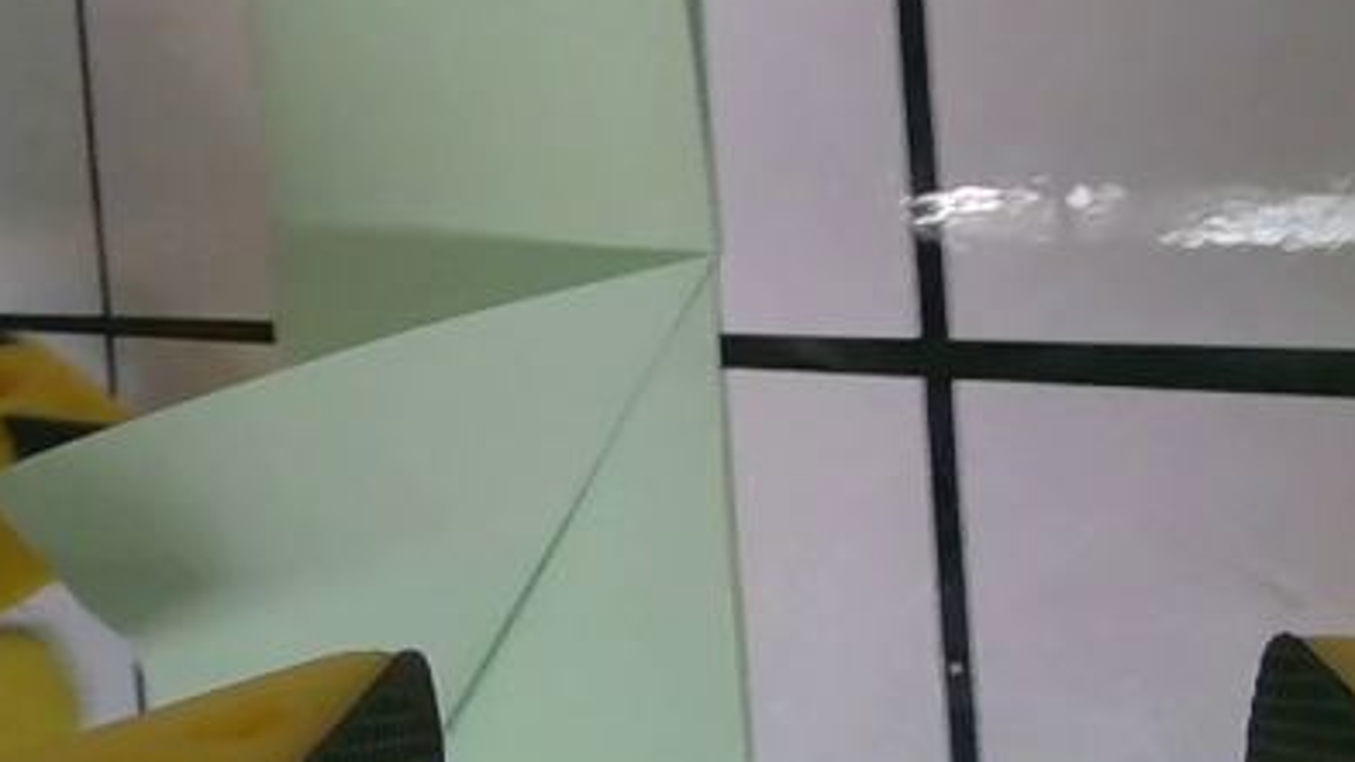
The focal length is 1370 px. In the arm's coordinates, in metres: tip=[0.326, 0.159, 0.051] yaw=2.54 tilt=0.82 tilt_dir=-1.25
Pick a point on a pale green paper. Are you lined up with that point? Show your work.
Pale green paper: pixel (477, 484)
Spot straight below the gripper: (1129, 587)
Error right in the image: about -0.096 m
Error up in the image: about -0.002 m
Image right, in the arm's axes = (cos(yaw), sin(yaw)) = (cos(2.54), sin(2.54)) = (-0.824, 0.566)
Image up, in the arm's axes = (-sin(yaw), cos(yaw)) = (-0.566, -0.824)
Move = error right * image right + error up * image up = -0.096 * (-0.824, 0.566) + (-0.002) * (-0.566, -0.824) = (0.080, -0.053) m
Target = tip + move = (0.326, 0.159) + (0.080, -0.053) = (0.406, 0.106) m
Length of the move = sqrt(0.080^2 + (-0.053)^2) = 0.096 m
Lined up (within 0.02 m)? 0.096 >= 0.02, so no
